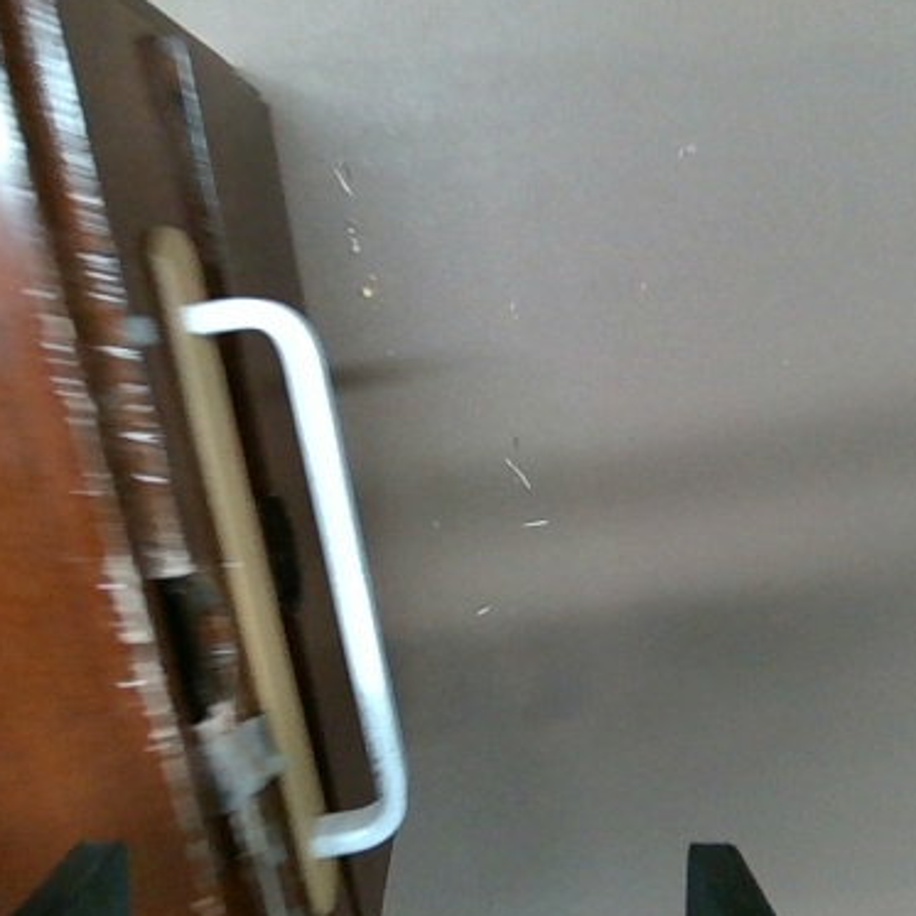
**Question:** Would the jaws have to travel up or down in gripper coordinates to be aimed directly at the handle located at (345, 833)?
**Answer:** Down.

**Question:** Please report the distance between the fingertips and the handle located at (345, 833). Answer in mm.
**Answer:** 121 millimetres.

